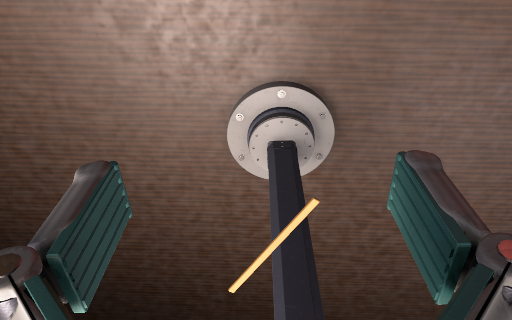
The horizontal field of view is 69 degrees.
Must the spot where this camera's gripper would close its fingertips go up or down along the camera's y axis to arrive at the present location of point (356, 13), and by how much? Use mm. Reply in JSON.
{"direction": "up", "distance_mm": 431}

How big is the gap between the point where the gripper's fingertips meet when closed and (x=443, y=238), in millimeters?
63

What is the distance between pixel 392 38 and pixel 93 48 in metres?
0.903

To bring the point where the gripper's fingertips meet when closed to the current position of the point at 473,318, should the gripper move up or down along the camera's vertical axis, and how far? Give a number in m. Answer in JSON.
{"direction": "down", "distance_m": 0.024}

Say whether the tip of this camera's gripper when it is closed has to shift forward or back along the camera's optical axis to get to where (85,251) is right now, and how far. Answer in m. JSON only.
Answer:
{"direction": "back", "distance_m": 0.030}

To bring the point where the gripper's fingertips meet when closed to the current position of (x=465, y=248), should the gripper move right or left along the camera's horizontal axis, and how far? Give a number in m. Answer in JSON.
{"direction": "right", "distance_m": 0.051}

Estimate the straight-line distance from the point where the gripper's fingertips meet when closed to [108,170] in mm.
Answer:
52

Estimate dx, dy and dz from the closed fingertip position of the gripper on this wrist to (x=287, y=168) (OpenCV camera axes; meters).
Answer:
(0.088, 0.016, 0.910)

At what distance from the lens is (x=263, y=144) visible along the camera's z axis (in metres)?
1.188

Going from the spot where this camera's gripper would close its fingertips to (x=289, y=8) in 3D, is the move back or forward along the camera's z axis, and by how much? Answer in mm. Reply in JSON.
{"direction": "forward", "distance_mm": 932}

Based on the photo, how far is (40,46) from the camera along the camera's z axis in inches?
44.54

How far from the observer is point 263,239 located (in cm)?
156.9

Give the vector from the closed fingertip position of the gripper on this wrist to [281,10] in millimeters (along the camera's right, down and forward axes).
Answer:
(73, -438, 935)

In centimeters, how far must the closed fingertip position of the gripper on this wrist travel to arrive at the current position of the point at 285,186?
84.6

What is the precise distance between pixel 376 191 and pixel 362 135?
10.31 inches

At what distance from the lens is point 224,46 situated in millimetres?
1129

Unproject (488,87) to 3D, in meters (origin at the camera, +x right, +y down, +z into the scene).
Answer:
(0.747, -0.233, 1.196)

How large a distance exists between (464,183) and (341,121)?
0.560m

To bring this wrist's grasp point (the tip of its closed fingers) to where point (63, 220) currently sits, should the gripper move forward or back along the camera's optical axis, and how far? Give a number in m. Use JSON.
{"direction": "back", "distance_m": 0.032}

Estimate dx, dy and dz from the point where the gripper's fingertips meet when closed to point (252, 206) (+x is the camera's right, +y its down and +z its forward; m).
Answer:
(-0.014, 0.176, 1.335)
